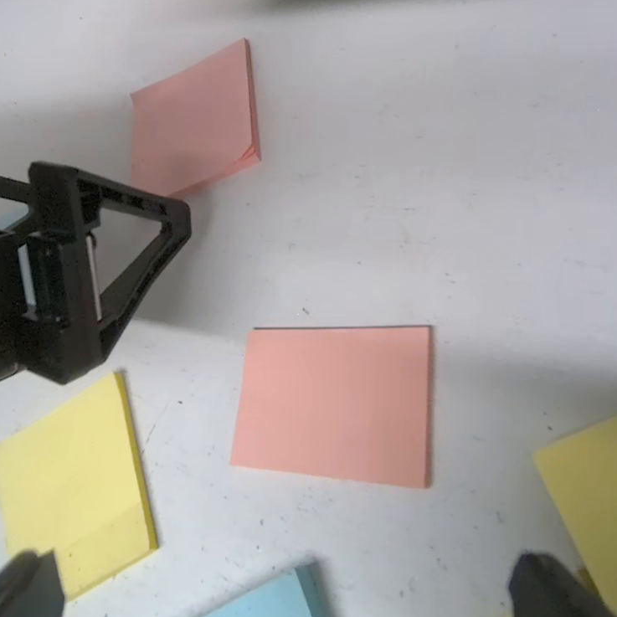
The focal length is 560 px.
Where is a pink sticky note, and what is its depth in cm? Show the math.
Location: (335, 410)
Opposite edges: (240, 401), (429, 407)
Size in the image = √((429 - 240)² + (407 - 401)²) = 189 px
Actual size ≈ 7.5 cm
Distance = focal length · actual size / size in the image = 560 · 7.5 / 189 = 22.2 cm
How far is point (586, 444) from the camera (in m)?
0.164
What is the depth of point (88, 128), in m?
0.353
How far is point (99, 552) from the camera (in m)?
0.233
